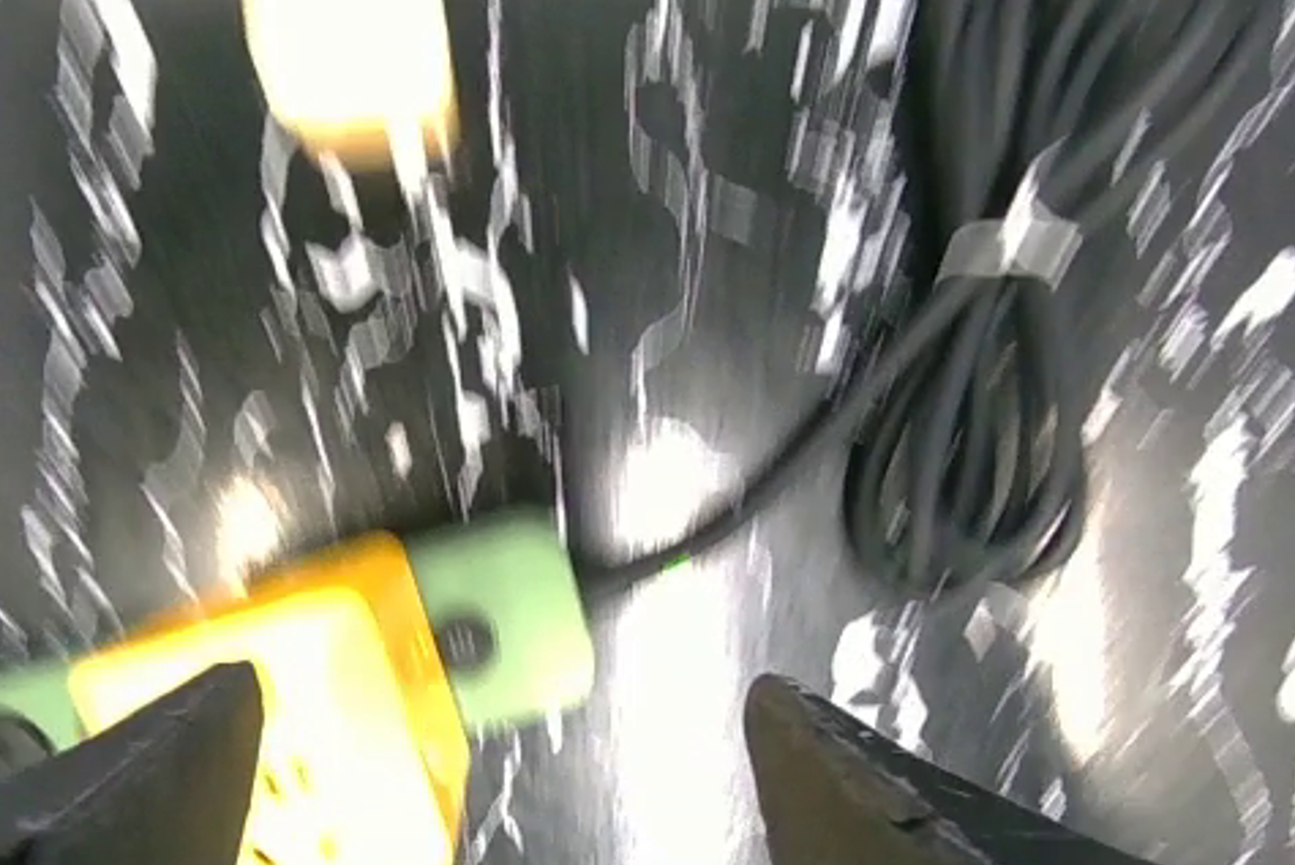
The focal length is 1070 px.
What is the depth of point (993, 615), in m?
0.291
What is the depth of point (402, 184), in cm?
27.2
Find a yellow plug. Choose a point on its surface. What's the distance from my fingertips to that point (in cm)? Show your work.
Where the fingertips would meet: at (505, 702), depth: about 14.9 cm
Yellow plug: at (342, 15), depth: about 22.5 cm
Ahead = object depth - fingertip depth = 22.5 - 14.9 = 7.6 cm
Right of the fingertips: about -3.6 cm
Down from the fingertips: about -13.6 cm
Total distance = sqrt(ahead^2 + right^2 + down^2) = sqrt(7.6^2 + (-3.6)^2 + (-13.6)^2) = 16.0 cm
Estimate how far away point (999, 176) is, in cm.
25.2
